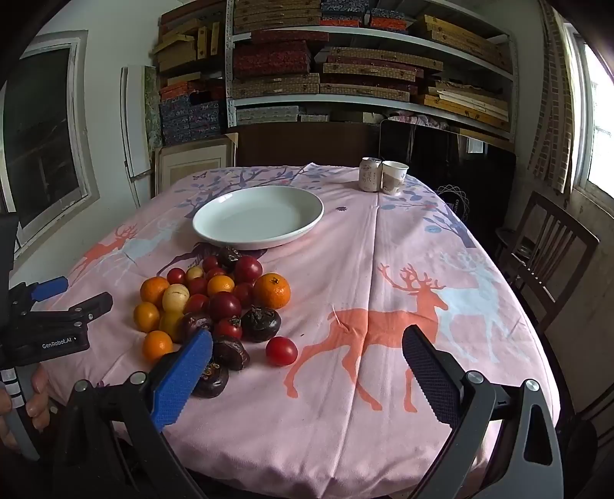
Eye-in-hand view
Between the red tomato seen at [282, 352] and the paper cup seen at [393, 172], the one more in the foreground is the red tomato.
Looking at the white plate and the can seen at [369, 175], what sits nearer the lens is the white plate.
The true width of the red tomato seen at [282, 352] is thirty-two millimetres.
